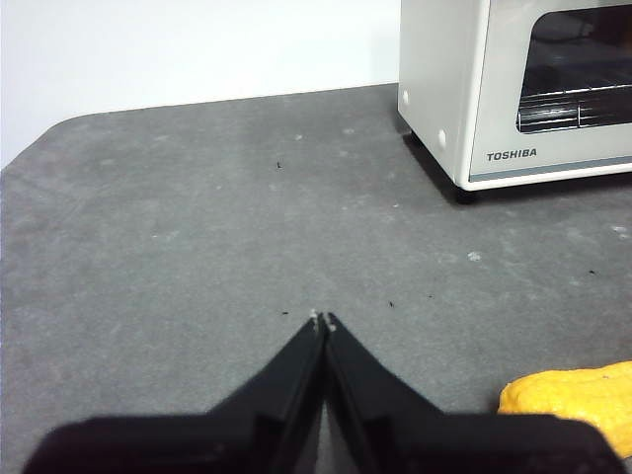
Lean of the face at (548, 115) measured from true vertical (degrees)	0
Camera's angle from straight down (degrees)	56
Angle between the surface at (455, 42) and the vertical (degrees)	0
